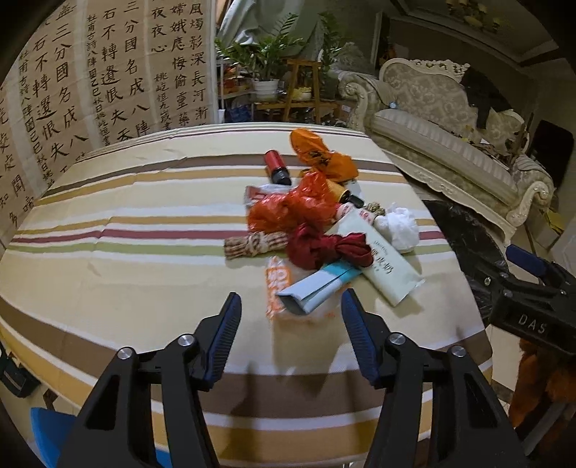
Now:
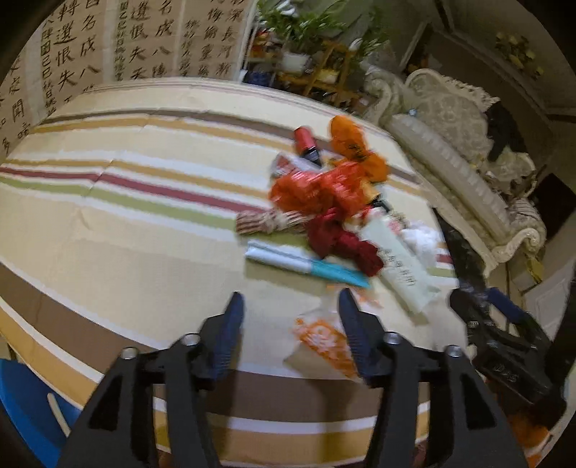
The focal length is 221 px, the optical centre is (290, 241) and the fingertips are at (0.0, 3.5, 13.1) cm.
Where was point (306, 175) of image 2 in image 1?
[273, 198]
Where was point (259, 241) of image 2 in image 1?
[244, 262]
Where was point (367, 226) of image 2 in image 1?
[339, 225]
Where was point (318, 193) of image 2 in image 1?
[288, 211]
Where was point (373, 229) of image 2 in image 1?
[345, 226]
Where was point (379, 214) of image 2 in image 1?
[348, 210]
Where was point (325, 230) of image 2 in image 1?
[301, 244]
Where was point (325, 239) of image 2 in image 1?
[303, 252]
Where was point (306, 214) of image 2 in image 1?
[282, 232]
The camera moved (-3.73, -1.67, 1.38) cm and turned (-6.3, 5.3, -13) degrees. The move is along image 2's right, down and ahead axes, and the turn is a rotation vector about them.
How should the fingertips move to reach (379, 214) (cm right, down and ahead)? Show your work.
Match in image 1: (348, 210)
Lens distortion: too large to triangulate
Estimated depth ≈ 18.9 cm
Right of the camera ≈ 8.1 cm
Down from the camera ≈ -2.4 cm
From the fingertips = (right, down, depth) - fingertips = (8.1, -2.4, 18.9) - (0.0, 3.5, 13.1) = (8.1, -5.9, 5.8) cm
Between the fingers? no
